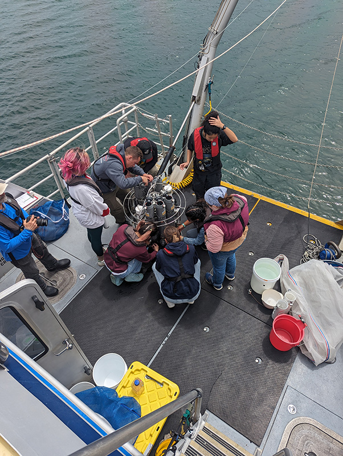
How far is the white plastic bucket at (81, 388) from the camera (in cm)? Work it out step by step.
Edge pixels: (69, 391), (92, 383)
Actual span ≈ 22.0 cm
Span in pixels = √((92 − 69)² + (391 − 383)²) = 24 px
Focal length ≈ 280 px
Depth = focal length × actual span ÷ span in pixels = 280 × 22.0 ÷ 24 = 256.7 cm
